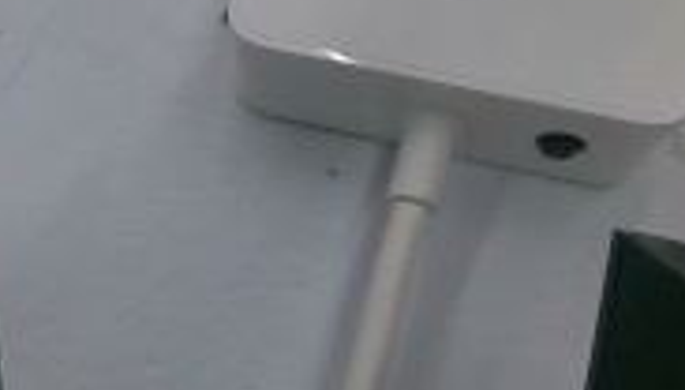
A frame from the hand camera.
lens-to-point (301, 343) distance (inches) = 6
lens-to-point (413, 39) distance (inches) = 6
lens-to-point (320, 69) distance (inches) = 6
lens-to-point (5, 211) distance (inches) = 7
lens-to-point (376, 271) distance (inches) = 6
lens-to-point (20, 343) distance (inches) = 6
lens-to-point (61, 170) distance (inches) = 7
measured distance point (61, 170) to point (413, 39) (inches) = 3
